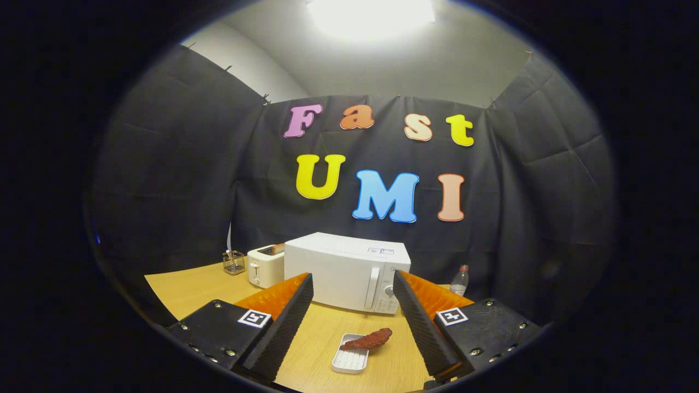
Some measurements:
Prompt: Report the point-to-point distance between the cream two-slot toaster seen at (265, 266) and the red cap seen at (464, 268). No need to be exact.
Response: Roughly 69 centimetres

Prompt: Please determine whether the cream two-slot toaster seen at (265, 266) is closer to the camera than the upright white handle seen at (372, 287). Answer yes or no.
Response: No

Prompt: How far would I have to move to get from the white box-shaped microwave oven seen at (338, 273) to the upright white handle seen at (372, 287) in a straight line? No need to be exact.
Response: Roughly 11 centimetres

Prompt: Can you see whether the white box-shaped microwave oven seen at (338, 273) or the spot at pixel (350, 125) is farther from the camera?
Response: The spot at pixel (350, 125)

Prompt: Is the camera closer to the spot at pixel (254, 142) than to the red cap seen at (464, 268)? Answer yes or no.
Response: No

